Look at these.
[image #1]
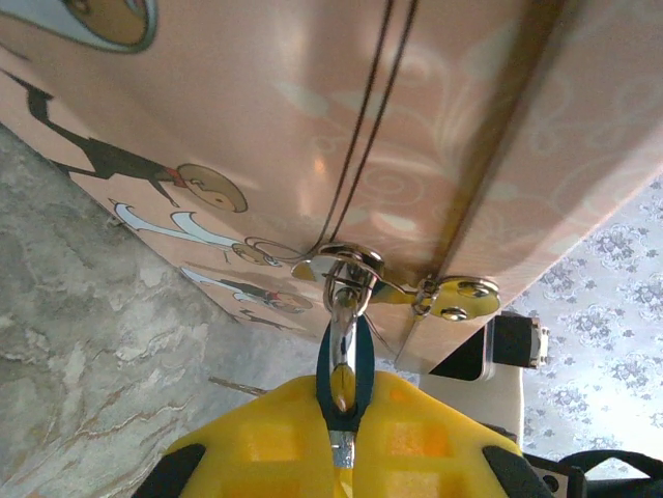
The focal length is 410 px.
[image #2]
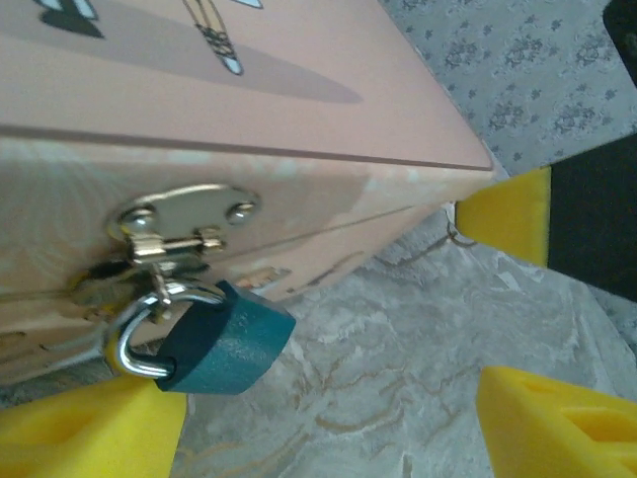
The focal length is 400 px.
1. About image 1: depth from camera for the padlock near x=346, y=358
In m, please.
About 0.079 m.
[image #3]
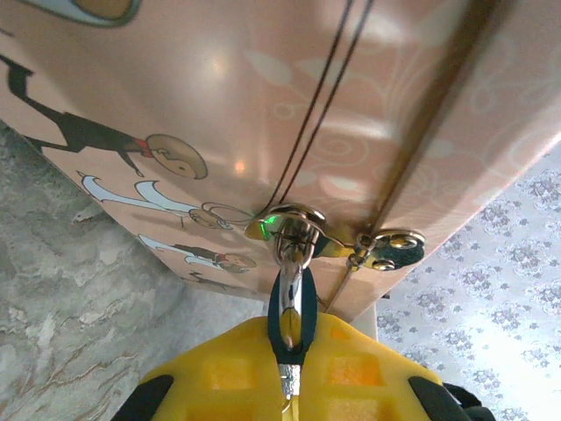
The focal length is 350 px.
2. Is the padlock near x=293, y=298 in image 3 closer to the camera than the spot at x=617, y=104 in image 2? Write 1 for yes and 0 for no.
1
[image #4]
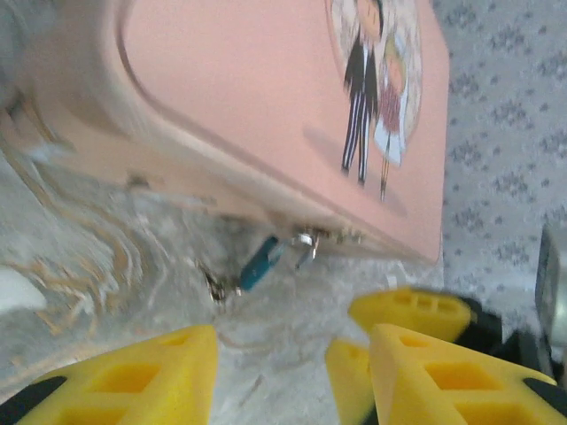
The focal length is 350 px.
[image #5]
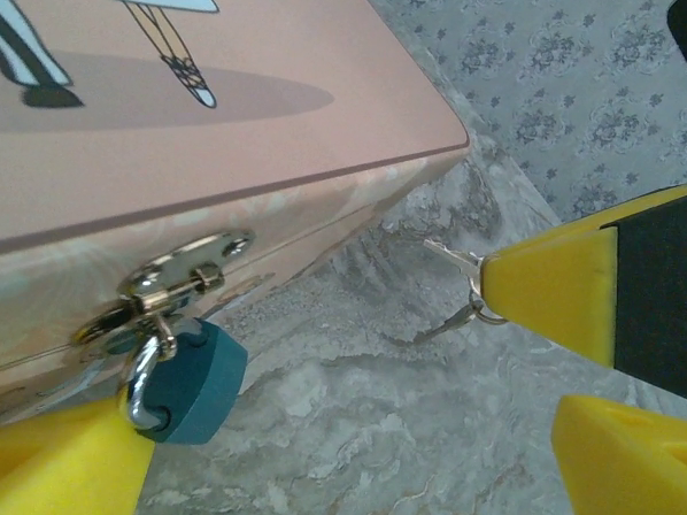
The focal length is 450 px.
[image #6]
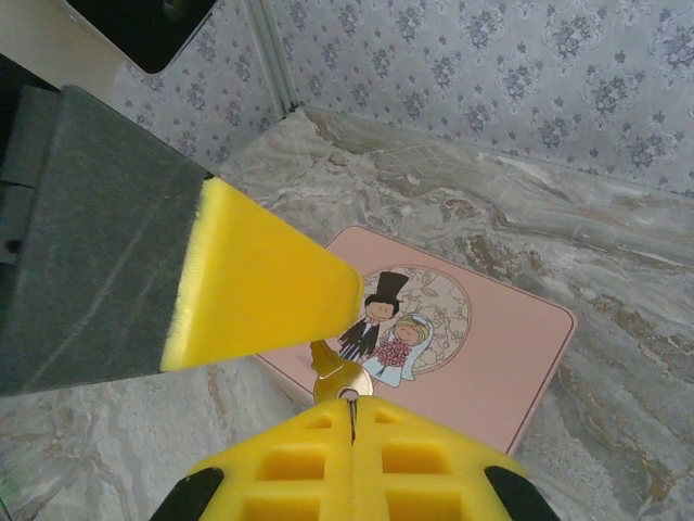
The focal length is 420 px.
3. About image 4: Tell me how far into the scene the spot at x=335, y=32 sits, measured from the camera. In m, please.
About 0.133 m.
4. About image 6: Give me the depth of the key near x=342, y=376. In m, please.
About 0.103 m.
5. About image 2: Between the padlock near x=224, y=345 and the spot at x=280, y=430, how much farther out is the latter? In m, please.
About 0.065 m.
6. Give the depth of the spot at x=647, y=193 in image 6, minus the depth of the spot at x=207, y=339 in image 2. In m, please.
0.457 m.
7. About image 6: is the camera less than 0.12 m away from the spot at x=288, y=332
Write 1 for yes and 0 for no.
1
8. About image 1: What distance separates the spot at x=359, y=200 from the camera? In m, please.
About 0.062 m.
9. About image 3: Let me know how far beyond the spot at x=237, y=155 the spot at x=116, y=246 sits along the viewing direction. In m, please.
About 0.058 m.
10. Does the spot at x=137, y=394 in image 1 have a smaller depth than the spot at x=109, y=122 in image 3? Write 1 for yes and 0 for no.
0
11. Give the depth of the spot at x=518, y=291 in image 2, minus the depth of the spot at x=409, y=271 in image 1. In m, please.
0.271 m.
